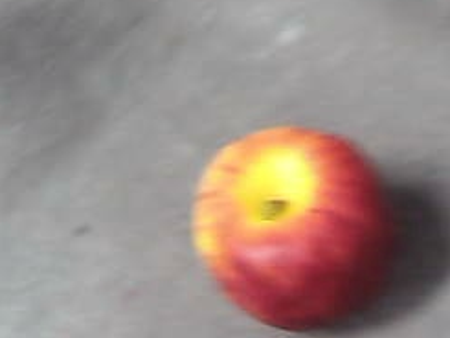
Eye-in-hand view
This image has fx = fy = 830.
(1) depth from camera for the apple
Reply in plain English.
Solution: 278 millimetres or so.
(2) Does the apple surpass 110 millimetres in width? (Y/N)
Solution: N
